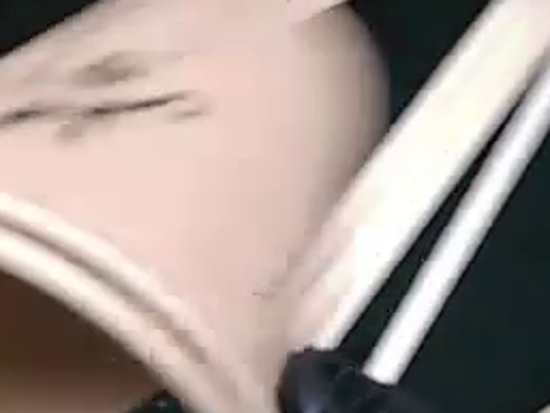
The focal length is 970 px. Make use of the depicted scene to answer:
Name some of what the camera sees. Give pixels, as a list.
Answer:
- gripped cup (80, 157)

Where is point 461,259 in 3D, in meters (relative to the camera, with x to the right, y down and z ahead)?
(0.042, 0.012, 0.214)

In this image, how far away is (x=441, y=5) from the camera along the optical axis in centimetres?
22.1

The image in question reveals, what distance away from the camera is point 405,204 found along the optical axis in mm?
212

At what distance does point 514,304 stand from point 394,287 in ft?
0.097

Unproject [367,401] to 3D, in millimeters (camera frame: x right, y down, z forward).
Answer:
(12, 25, 125)

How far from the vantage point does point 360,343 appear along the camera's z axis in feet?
0.675

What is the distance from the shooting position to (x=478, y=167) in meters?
0.218

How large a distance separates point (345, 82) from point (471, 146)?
0.108ft

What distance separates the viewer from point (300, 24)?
8.23 inches

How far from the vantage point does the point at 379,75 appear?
215 mm

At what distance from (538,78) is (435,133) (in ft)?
0.098

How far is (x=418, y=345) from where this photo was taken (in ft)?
0.686

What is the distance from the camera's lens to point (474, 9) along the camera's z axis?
22.3 centimetres
